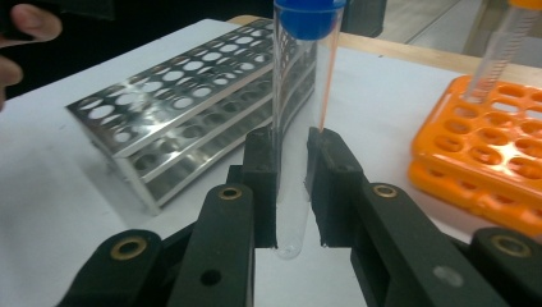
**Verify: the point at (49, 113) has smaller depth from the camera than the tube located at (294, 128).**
No.

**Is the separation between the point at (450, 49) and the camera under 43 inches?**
No.

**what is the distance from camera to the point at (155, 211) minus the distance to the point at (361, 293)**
~2.3 inches.

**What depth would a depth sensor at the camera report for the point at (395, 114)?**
~11.9 inches.

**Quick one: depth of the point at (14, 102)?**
~16.3 inches.

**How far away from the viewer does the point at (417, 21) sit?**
~86.2 inches.

